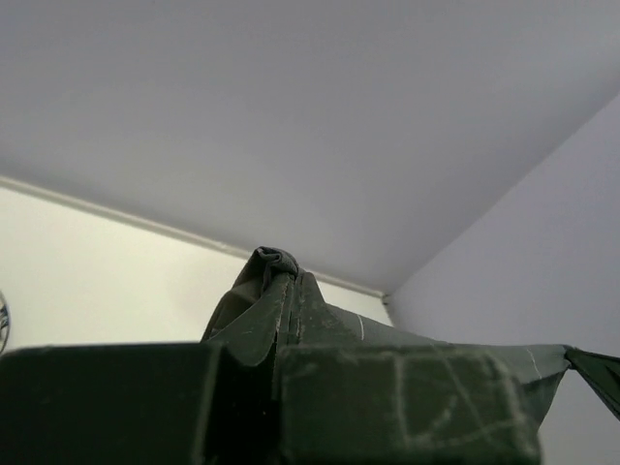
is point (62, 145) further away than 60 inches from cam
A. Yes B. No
B
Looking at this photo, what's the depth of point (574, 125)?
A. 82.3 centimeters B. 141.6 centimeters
A
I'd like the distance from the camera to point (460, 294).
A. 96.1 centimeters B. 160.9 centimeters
A
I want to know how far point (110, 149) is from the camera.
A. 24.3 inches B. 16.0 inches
A
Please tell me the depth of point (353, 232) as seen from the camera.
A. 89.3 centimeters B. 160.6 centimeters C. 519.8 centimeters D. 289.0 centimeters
A
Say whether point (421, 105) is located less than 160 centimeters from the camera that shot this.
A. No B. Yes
B
